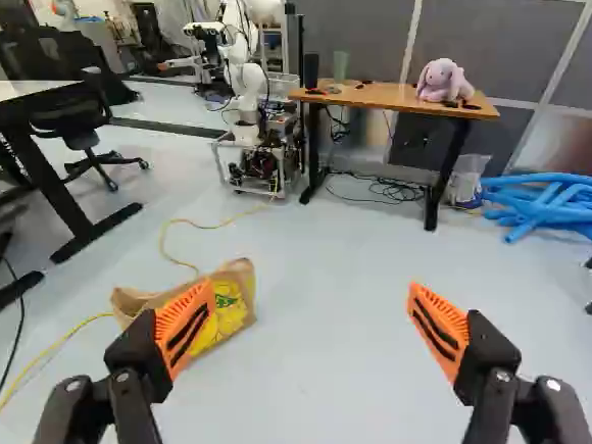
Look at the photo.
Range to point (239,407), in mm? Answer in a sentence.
Looking through the camera, point (239,407) is about 816 millimetres away.
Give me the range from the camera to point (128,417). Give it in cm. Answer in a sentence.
The depth of point (128,417) is 8.9 centimetres.
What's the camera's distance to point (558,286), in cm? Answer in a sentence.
From the viewpoint of this photo, point (558,286) is 111.8 centimetres away.
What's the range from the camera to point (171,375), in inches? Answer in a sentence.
From the lens, point (171,375) is about 4.9 inches away.
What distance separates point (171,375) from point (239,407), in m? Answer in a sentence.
Taking depth into account, point (171,375) and point (239,407) are 0.902 metres apart.
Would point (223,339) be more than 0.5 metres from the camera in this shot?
yes
